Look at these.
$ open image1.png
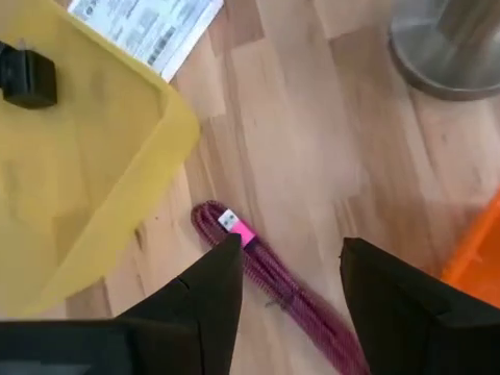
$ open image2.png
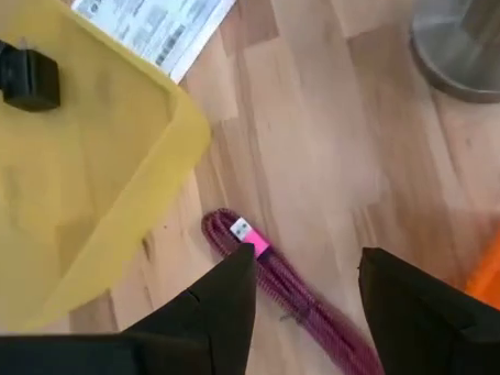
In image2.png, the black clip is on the left.
